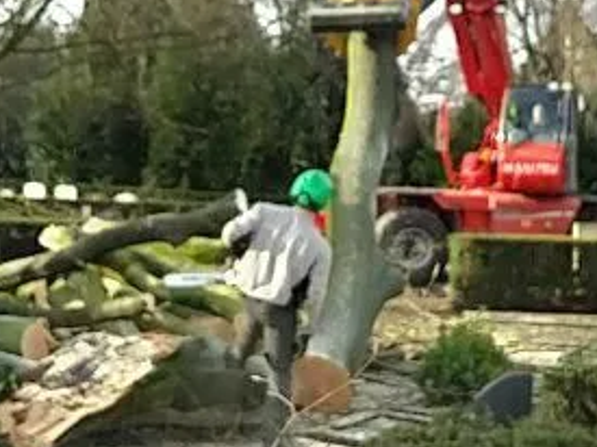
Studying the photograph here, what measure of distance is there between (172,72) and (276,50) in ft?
6.83

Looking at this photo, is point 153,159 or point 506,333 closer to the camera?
point 506,333

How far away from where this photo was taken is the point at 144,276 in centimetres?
1015

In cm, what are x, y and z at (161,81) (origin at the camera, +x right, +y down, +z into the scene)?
(-256, -266, 2656)

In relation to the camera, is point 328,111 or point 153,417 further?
point 328,111

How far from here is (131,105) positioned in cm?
2756

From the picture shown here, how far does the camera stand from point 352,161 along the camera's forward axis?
9.72m

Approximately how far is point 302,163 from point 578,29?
572cm

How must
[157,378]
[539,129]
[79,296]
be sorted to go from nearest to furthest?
[157,378] → [79,296] → [539,129]

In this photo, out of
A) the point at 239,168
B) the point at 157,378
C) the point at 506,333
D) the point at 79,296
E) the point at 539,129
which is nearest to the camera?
the point at 157,378

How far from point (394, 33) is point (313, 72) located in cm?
1728

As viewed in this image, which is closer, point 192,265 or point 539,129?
point 192,265

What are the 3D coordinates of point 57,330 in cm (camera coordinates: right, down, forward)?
(-155, 69, 916)

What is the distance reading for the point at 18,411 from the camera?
7.34 m

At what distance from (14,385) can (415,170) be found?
20.1 m

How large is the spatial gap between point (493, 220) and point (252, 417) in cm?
1018

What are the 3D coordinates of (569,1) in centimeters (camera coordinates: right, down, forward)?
(507, -416, 2639)

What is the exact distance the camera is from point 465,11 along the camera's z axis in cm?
1674

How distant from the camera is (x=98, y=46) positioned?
2496cm

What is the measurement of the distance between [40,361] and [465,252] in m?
8.64

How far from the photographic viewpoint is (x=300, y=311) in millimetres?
8284

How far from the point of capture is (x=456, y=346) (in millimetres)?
9548

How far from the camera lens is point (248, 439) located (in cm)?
811
